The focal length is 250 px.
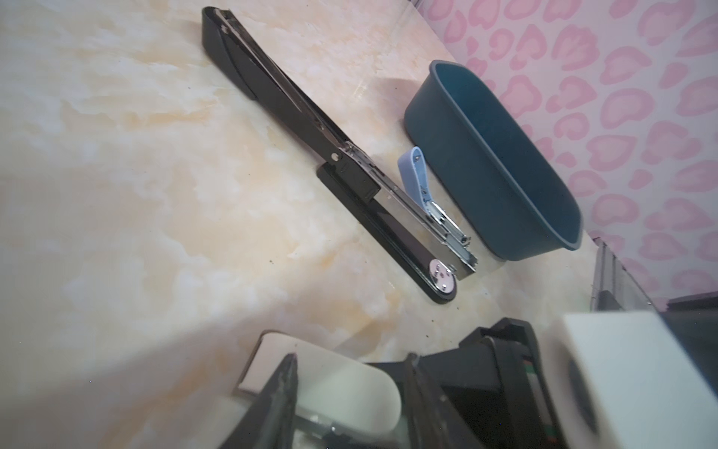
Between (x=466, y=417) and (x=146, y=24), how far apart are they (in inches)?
12.37

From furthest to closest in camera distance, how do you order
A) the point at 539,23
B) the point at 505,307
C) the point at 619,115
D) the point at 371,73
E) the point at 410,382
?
the point at 539,23 > the point at 619,115 > the point at 371,73 > the point at 505,307 > the point at 410,382

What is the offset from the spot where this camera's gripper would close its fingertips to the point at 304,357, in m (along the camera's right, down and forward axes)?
(-0.018, 0.001, 0.009)

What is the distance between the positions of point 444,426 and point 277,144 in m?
0.191

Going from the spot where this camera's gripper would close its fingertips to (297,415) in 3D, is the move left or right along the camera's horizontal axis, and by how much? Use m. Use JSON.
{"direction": "left", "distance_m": 0.019}

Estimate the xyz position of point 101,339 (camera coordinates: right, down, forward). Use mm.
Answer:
(-102, 44, 102)

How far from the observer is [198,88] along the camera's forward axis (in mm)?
184

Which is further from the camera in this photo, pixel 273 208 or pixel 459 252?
pixel 459 252

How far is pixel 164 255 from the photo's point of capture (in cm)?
12.7

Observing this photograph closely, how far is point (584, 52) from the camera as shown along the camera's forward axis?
0.514 metres

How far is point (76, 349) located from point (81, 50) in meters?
0.165

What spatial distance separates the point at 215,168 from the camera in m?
0.162

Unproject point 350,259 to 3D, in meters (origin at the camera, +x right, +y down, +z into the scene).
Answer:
(0.001, 0.024, 0.185)

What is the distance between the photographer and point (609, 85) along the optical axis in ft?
1.650

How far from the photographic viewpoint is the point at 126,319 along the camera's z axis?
0.109 m

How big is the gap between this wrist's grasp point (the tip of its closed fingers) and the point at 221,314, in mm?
73

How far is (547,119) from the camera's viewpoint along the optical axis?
0.580m

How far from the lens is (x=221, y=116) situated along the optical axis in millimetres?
183

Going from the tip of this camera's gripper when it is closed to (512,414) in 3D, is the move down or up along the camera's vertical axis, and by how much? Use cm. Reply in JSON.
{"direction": "down", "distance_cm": 2.3}

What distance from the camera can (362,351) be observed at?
0.517ft

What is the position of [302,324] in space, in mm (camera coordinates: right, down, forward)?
(-27, 55, 146)

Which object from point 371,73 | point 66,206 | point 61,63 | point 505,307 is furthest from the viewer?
point 371,73

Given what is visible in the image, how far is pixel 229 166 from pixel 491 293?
264mm

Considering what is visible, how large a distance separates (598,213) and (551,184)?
364mm

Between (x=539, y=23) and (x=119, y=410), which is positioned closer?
(x=119, y=410)

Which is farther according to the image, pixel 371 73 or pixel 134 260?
pixel 371 73

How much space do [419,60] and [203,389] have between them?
549 millimetres
